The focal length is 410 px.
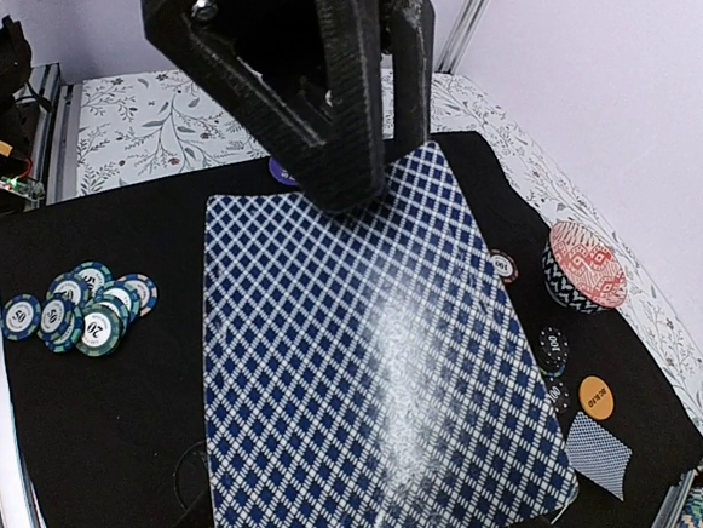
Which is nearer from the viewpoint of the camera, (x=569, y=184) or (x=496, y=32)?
(x=569, y=184)

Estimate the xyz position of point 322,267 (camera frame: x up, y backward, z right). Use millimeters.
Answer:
(-1, -86, -6)

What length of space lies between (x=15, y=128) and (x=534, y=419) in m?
0.473

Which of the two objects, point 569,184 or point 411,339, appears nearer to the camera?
point 411,339

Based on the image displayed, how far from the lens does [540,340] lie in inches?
14.31

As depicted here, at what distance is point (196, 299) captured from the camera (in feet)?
1.016

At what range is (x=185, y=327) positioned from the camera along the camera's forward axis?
292 millimetres

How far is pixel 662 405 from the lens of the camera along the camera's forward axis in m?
0.371

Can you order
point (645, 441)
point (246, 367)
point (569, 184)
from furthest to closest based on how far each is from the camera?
point (569, 184) → point (645, 441) → point (246, 367)

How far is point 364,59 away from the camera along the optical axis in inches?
3.16

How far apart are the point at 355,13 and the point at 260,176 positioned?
339 millimetres

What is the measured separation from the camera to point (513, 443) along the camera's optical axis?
0.063m

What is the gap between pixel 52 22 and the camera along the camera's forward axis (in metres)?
0.401

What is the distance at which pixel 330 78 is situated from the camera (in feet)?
0.272

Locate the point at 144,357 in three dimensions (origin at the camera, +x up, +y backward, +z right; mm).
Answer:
(-68, -268, -149)

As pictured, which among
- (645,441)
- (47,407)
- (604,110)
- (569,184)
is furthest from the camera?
(569,184)

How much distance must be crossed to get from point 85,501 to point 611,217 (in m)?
0.735

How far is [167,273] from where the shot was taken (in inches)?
12.31

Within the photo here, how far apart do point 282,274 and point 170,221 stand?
11.68 inches

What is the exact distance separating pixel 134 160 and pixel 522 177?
0.520 metres

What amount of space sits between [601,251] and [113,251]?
516 millimetres

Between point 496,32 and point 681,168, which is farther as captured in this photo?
point 496,32

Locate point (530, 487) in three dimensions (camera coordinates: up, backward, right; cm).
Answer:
(-3.8, -5.8, 3.0)
